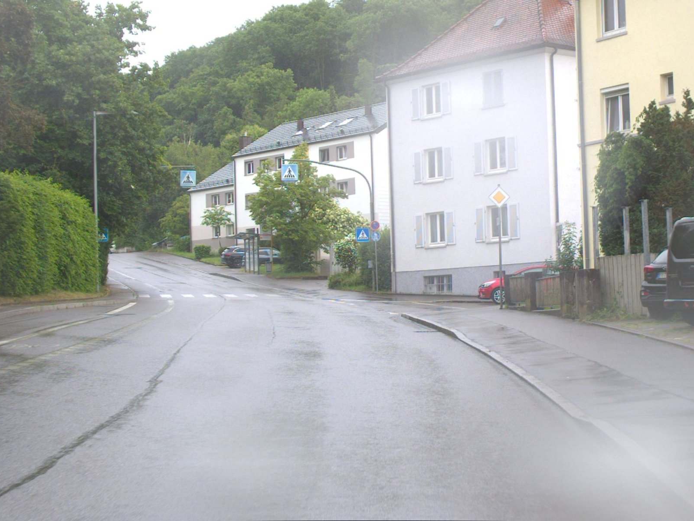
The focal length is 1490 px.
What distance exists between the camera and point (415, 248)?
2557 inches

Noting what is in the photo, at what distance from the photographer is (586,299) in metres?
30.8

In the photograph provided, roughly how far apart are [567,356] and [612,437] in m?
8.64

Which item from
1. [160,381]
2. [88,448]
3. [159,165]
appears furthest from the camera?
[159,165]

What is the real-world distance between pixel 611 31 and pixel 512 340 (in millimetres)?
18274

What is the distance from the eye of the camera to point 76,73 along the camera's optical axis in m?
66.7

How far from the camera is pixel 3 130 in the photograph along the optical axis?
3911cm

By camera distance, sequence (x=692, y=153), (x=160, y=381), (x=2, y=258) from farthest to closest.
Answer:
(x=2, y=258) > (x=692, y=153) > (x=160, y=381)

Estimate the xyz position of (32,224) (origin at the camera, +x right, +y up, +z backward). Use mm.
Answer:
(-9635, 1101, -45703)

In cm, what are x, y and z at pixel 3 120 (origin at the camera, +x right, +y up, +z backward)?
(-915, 372, -3970)

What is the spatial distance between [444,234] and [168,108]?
564 inches

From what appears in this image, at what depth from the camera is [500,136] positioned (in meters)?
61.0

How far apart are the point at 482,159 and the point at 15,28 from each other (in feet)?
83.6

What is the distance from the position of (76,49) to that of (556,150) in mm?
21441

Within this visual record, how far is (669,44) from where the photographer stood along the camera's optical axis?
38305mm

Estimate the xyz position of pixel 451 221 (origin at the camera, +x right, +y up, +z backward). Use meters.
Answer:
(4.48, 1.64, -63.45)

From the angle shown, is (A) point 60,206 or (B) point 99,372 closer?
(B) point 99,372

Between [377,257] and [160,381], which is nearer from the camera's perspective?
[160,381]

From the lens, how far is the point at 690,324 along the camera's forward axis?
24.7m

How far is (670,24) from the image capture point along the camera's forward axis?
38319 millimetres

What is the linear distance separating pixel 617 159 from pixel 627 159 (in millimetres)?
229

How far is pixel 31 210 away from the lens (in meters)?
49.2
